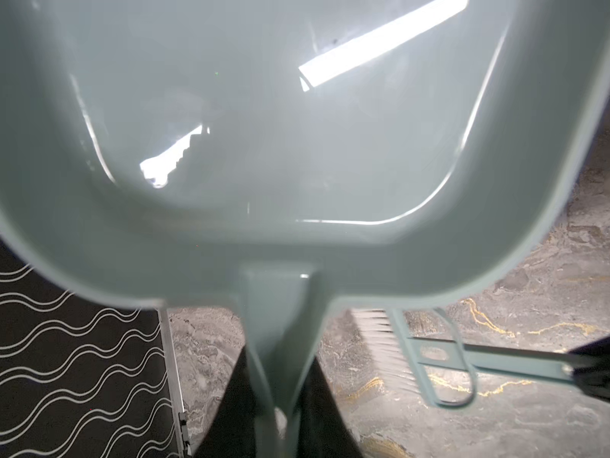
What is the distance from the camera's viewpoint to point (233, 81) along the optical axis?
0.199 feet

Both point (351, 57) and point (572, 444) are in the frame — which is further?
point (572, 444)

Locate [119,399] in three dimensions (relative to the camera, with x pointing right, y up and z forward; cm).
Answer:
(-28.6, -24.5, 37.9)

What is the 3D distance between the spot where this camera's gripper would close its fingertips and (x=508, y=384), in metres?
0.331

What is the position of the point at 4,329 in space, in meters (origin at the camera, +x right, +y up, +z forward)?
(-0.356, -0.112, 0.275)

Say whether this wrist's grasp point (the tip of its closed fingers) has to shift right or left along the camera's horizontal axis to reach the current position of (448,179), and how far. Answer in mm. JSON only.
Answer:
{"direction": "right", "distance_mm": 49}

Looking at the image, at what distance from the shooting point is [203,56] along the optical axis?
2.26 inches

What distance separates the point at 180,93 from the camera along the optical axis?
6.0 cm

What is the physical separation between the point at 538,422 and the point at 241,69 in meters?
0.416

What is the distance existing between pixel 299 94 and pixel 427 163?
0.039 m

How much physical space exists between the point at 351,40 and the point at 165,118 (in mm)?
49

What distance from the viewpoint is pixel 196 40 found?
5.6 cm

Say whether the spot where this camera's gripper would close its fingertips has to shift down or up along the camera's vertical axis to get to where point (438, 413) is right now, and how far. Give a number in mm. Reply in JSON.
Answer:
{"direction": "down", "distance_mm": 152}

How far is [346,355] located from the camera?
35.3cm

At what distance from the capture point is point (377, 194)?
0.077 metres

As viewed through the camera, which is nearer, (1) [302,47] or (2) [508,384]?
(1) [302,47]

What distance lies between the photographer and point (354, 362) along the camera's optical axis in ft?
1.147

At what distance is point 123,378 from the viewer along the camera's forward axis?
0.392 m

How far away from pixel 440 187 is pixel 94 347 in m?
0.489

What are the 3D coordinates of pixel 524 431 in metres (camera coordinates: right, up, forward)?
(0.227, -0.198, 0.303)

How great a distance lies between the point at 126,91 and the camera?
57mm

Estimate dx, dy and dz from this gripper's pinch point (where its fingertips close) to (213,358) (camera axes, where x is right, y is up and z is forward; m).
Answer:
(-0.136, -0.144, 0.306)

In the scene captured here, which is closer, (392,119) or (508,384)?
(392,119)

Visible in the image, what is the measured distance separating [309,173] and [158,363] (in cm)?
53.3

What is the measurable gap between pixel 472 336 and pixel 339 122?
1.118ft
